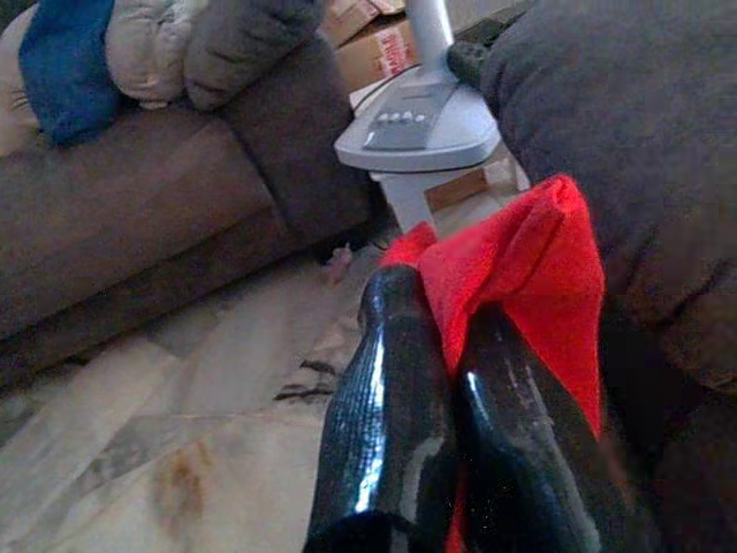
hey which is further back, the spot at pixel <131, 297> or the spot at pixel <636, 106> the spot at pixel <131, 297>
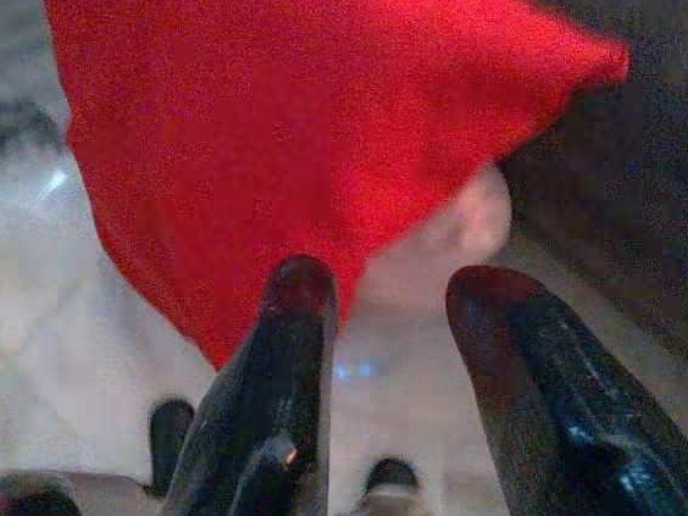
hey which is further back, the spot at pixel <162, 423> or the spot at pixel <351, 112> the spot at pixel <162, 423>
